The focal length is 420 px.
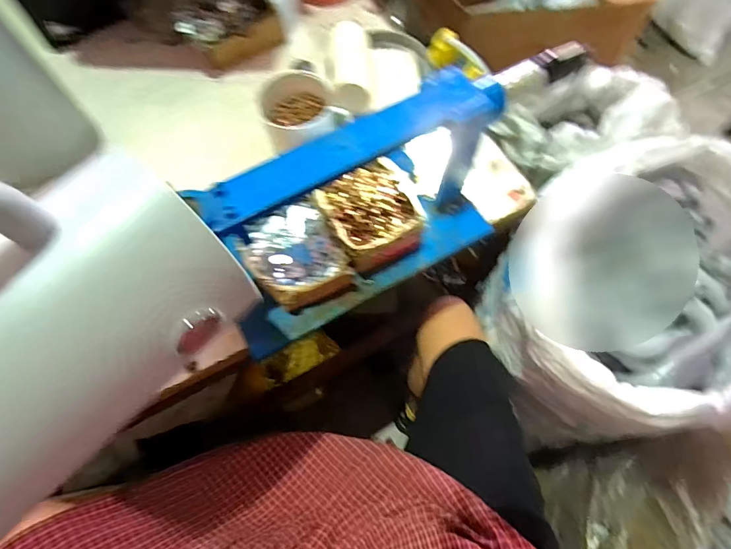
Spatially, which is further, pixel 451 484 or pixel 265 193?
pixel 451 484

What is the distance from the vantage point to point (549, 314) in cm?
53.2

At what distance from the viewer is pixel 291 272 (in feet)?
1.71

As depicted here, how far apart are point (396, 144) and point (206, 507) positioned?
1.682 ft

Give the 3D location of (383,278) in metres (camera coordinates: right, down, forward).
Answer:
(0.024, 0.006, 0.543)

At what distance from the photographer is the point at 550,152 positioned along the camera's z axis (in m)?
0.78

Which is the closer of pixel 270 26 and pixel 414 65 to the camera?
pixel 414 65

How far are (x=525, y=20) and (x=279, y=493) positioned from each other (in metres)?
0.96

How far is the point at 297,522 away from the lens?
54.1cm

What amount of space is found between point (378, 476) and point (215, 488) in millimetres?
225

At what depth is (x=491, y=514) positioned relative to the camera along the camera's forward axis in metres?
0.47

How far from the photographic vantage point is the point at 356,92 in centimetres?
58.8

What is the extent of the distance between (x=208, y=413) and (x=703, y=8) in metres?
2.06

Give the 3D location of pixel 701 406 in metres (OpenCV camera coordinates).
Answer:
(0.371, 0.146, 0.459)

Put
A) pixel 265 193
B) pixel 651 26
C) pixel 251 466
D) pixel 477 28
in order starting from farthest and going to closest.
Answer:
pixel 651 26
pixel 477 28
pixel 251 466
pixel 265 193

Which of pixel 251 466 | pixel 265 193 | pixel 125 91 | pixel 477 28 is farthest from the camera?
pixel 477 28

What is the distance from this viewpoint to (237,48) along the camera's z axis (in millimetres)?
705

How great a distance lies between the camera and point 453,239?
560 mm

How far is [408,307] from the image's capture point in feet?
4.29

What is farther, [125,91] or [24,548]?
[125,91]

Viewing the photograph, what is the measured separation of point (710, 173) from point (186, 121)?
80.9 cm

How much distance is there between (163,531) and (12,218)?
42.4 centimetres

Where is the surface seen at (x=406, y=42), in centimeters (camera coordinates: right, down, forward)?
(6.4, -36.1, 64.6)
